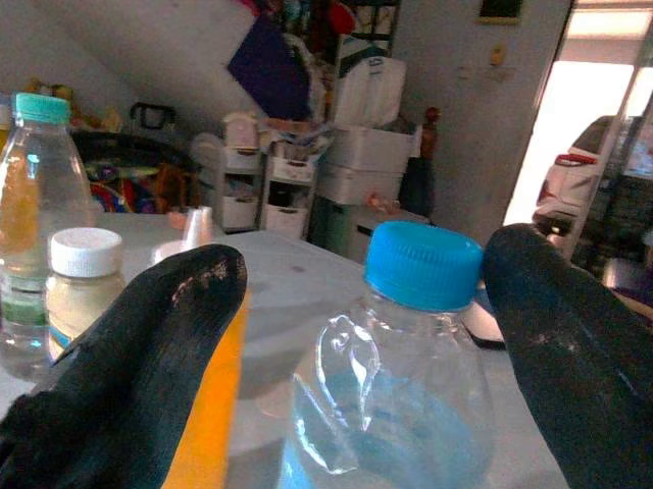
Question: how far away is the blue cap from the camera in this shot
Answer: 9.7 cm

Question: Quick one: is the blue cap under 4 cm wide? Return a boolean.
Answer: true

